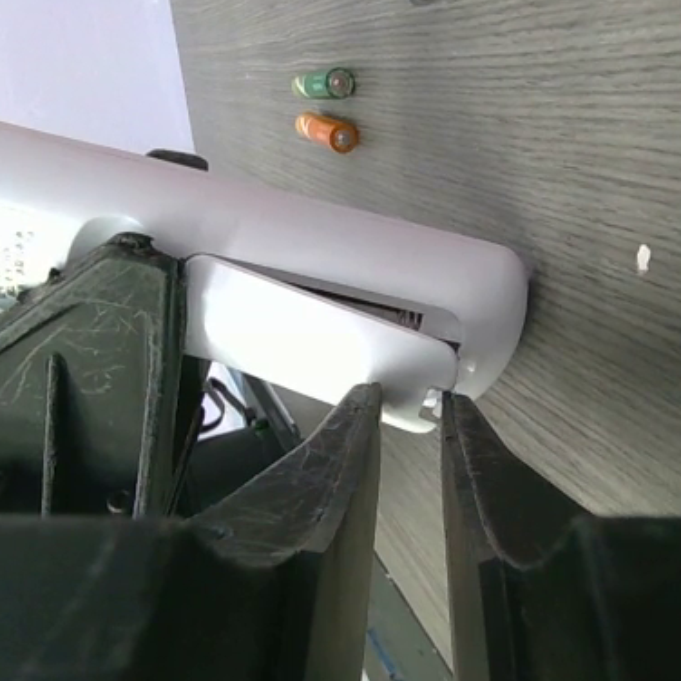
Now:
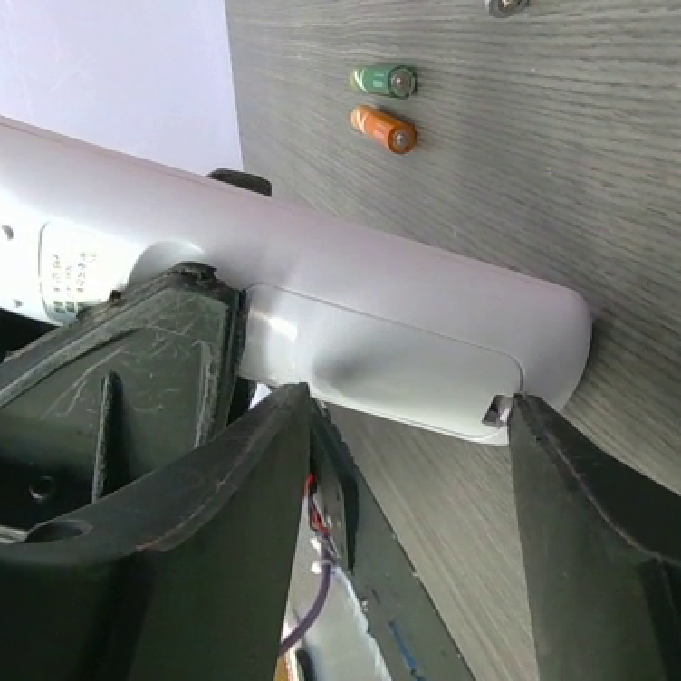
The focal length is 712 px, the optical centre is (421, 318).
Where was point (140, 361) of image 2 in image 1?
[83, 338]
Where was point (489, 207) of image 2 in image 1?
[427, 191]
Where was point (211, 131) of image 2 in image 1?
hidden
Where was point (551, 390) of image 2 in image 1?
[492, 346]
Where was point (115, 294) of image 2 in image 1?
[54, 272]
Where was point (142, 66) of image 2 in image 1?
[96, 101]
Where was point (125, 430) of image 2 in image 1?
[74, 414]
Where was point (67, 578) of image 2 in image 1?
on the gripper
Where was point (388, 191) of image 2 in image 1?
[336, 193]
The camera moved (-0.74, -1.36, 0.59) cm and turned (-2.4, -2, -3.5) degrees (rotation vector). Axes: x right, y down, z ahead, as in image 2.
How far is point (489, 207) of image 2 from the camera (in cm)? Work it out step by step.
Match in image 1: (427, 191)
Lens distortion: small
With the camera's turn undone = (427, 191) rotated by (2.4, 2, 3.5) degrees = (461, 161)
Parallax in y = 161 - 207 = -46 px
Pixels from centre = 161 - 318 = -157 px
Depth = (focal length * move down - pixels from centre * move ahead) / parallax = (712 * (-1.36) - (-157) * 0.59) / (-46) = (-968.32 - (-92.63)) / (-46) = -875.69 / (-46) = 19.0 cm
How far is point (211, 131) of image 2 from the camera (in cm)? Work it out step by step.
Match in image 1: hidden, so can't triangulate
Depth: about 67.6 cm
